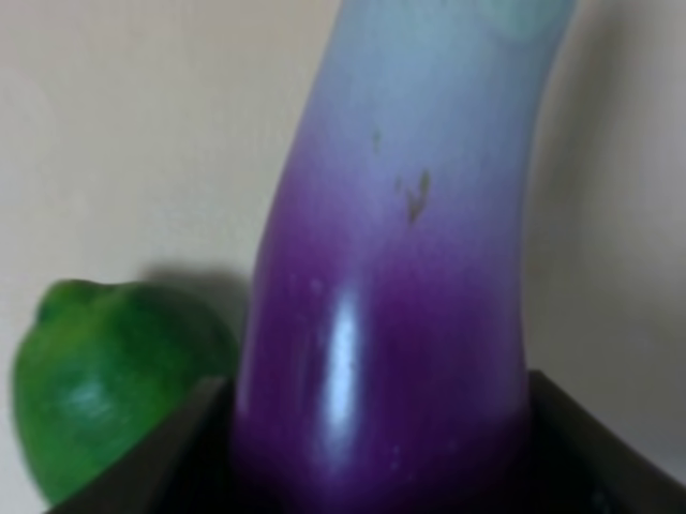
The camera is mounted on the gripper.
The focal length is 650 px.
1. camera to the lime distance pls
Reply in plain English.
Looking through the camera, the lime is about 16.9 centimetres away.
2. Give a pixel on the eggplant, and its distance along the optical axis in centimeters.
column 397, row 290, 8.5 centimetres
